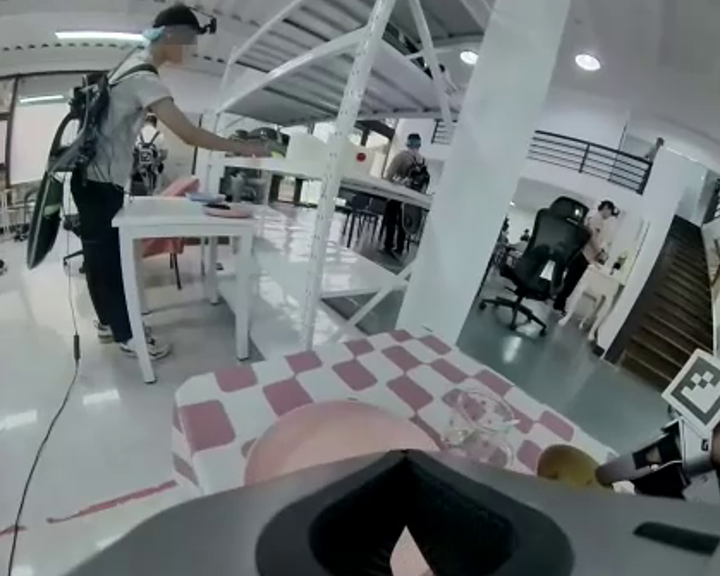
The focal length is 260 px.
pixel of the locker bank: Can't see any locker bank
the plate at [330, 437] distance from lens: 33cm
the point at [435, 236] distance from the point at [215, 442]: 94cm
